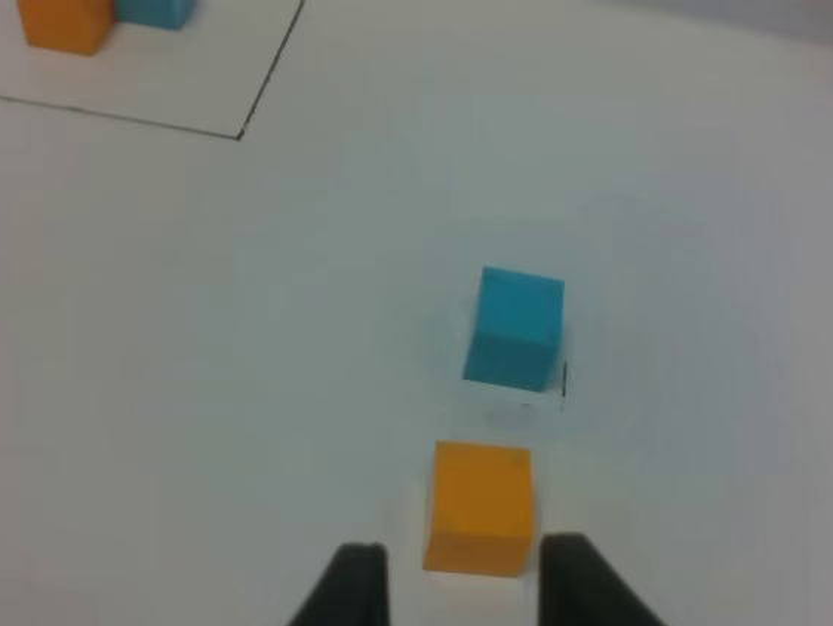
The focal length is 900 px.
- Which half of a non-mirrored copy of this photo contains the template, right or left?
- left
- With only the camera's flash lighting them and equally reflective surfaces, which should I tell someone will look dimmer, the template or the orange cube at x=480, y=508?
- the template
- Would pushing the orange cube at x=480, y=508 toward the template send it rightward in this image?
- no
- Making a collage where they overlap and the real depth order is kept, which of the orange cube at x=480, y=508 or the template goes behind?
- the template
